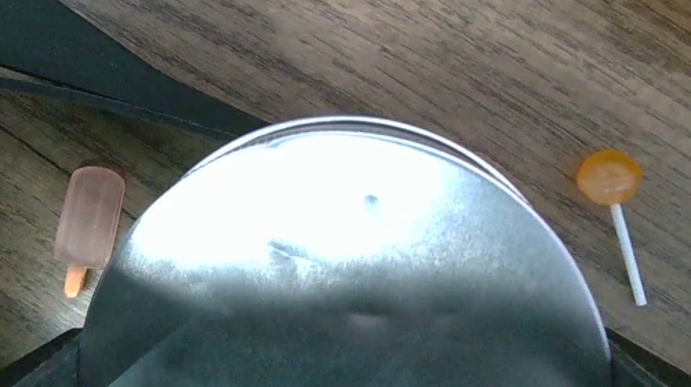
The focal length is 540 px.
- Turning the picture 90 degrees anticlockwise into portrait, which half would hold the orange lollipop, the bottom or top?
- top
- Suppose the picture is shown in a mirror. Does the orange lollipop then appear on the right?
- no
